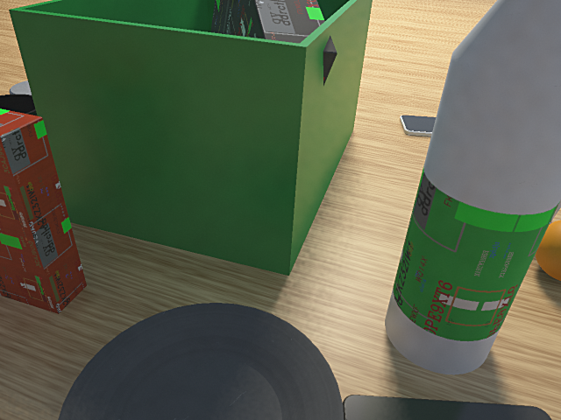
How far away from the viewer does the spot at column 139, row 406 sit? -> 0.320 meters.
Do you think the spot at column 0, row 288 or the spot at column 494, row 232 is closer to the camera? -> The spot at column 494, row 232.
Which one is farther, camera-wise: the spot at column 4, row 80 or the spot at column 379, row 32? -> The spot at column 379, row 32.
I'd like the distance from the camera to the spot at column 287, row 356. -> 0.349 meters.
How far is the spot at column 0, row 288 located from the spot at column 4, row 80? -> 0.632 meters.
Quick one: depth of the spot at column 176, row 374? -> 0.343 meters.
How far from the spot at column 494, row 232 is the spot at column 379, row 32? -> 1.220 meters.
